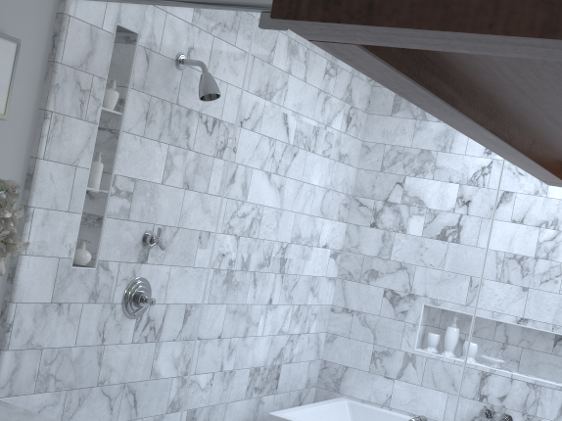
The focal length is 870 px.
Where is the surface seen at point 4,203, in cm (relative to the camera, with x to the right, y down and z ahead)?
(-75, -2, 242)

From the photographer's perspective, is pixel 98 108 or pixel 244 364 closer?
pixel 244 364

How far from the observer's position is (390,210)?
6879mm

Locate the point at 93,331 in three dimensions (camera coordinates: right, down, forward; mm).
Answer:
(-1163, 754, 5483)

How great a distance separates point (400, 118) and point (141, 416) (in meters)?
3.40

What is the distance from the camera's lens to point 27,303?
5593mm

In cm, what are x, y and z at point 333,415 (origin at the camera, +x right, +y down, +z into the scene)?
(36, 141, 593)

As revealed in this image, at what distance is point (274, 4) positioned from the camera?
0.43 meters

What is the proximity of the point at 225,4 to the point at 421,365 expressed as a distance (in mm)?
4024

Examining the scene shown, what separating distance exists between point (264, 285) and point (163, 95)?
1.60 metres

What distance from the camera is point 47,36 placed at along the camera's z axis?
2.95m

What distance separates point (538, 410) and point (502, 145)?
5.48m

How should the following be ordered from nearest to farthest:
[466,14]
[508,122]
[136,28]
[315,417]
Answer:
[466,14]
[508,122]
[315,417]
[136,28]

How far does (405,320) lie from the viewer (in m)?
6.32

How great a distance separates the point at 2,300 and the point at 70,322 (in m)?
2.61

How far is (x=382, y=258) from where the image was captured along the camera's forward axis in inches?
262

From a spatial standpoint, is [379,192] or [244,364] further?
[379,192]

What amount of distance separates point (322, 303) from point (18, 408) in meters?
3.93

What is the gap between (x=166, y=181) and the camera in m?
6.13

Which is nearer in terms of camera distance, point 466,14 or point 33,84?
point 466,14

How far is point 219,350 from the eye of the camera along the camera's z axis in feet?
18.8

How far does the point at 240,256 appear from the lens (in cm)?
611

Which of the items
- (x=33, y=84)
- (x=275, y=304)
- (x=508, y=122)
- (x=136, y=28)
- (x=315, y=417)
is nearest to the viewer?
(x=508, y=122)
